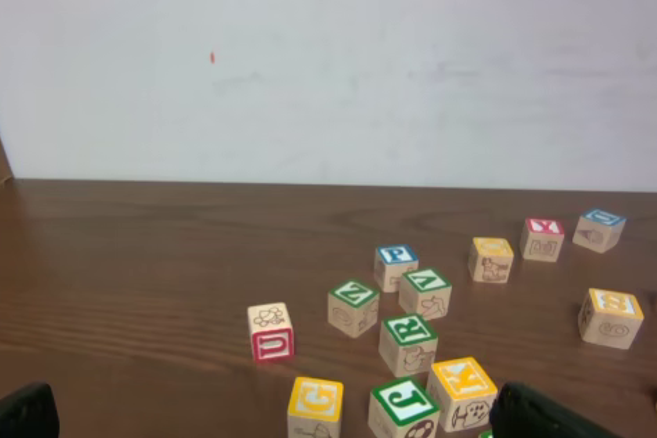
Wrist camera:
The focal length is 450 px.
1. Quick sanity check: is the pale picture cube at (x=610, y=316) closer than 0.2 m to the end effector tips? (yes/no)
no
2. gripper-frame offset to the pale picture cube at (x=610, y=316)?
right 0.243 m; down 0.111 m; forward 0.196 m
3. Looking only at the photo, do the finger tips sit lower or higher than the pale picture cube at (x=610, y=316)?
lower
